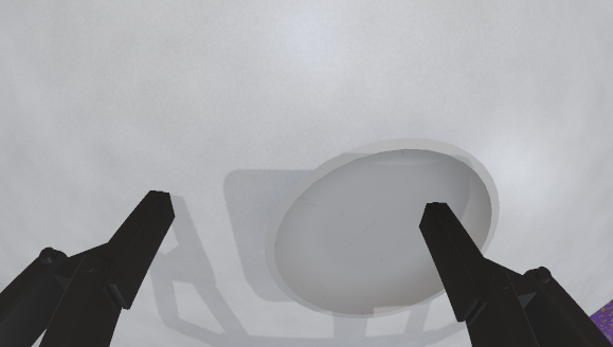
### Straight-line distance, the bowl at <375, 226> to point <307, 168>? Use a full sentence.
Taking depth into account, the bowl at <375, 226> and point <307, 168> are 1.2 in apart.

### Say which is nearer to the lens: point <140, 17> or point <307, 168>. Use a full sentence.
Between point <140, 17> and point <307, 168>, the lens is nearest to point <140, 17>.

### Which sits further from the lens, point <169, 121> or point <233, 249>? Use a full sentence.
In terms of distance to the camera, between point <233, 249> and point <169, 121> the larger belongs to point <233, 249>.

### How much depth separates point <34, 53> from point <159, 335>? Use a full sentence.
Point <159, 335> is more remote from the camera than point <34, 53> by 3.2 in.

